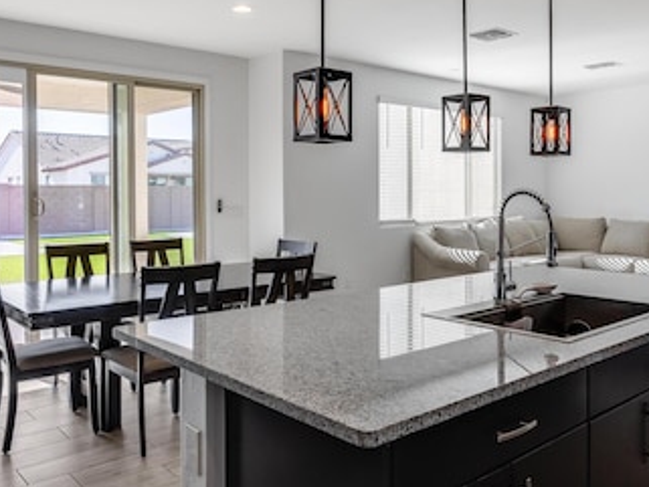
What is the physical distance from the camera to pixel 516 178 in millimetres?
8572

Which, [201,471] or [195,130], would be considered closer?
[201,471]

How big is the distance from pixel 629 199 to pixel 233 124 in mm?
5051

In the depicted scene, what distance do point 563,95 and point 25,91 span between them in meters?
6.56

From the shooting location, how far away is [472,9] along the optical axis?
4536mm

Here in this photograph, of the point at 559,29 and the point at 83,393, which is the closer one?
the point at 83,393

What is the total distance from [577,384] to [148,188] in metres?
4.71

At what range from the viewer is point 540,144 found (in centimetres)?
341

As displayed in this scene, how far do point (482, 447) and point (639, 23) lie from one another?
4.63 meters

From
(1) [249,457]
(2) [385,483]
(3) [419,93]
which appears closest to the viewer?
(2) [385,483]

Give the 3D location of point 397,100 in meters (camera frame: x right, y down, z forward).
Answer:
(0.78, -1.54, 6.98)

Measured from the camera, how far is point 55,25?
198 inches

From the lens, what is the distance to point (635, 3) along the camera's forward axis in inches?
175

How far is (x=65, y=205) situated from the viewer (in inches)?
210

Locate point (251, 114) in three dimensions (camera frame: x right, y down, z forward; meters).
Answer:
(-0.71, -1.26, 6.36)

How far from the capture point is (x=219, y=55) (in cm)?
612

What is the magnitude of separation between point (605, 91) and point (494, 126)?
1525 mm

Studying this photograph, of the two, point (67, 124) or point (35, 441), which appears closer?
point (35, 441)

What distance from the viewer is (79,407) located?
12.8 feet

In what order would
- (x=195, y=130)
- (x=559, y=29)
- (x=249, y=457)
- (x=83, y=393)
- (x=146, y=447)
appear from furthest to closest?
(x=195, y=130) → (x=559, y=29) → (x=83, y=393) → (x=146, y=447) → (x=249, y=457)

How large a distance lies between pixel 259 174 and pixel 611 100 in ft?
15.5

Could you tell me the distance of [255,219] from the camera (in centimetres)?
640

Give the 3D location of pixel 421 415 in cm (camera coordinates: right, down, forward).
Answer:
(18, 32, 126)
